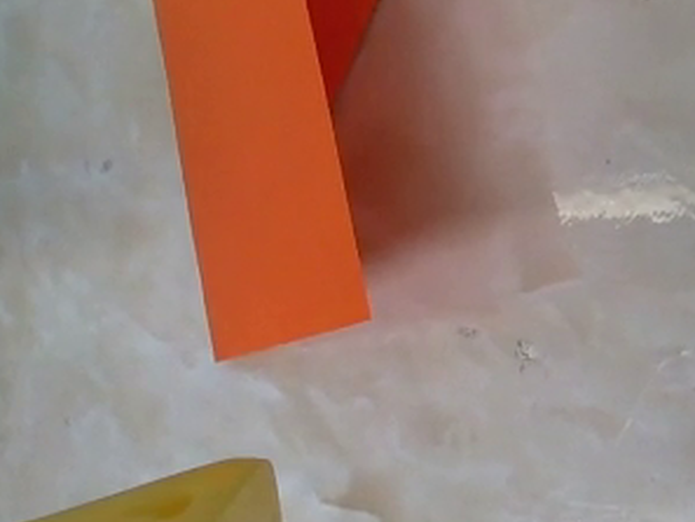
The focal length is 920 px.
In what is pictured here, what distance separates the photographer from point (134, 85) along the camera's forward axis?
28.0 centimetres

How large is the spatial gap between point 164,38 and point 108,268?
74 millimetres

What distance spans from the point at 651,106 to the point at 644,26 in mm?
16

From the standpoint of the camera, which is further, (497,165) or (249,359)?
(249,359)

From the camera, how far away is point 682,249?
17.2cm

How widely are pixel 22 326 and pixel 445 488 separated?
170mm

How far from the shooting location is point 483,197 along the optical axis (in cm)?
20.2

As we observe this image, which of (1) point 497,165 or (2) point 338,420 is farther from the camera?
(2) point 338,420

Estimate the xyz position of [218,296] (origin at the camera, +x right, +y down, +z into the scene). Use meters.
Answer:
(-0.032, 0.008, 0.246)

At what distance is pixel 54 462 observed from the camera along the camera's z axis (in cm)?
31.3

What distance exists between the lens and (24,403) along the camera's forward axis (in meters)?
0.323

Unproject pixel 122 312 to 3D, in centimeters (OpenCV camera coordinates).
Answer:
(-6.5, 1.4, 28.8)

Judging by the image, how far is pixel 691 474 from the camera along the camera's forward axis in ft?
0.571

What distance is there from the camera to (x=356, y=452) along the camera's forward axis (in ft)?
0.755

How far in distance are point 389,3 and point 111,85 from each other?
0.351 feet

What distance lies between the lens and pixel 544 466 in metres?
0.196

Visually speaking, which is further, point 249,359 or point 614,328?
point 249,359

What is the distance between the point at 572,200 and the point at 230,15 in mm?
86

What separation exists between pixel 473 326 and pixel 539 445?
0.096 ft

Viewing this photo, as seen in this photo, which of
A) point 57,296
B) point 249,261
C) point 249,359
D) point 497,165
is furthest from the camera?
point 57,296

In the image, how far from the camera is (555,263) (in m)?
0.191

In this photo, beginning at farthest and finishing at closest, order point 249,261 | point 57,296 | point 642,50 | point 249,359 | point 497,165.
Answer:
1. point 57,296
2. point 249,359
3. point 249,261
4. point 497,165
5. point 642,50

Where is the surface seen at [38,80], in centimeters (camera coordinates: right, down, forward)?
(-9.9, -5.9, 31.2)
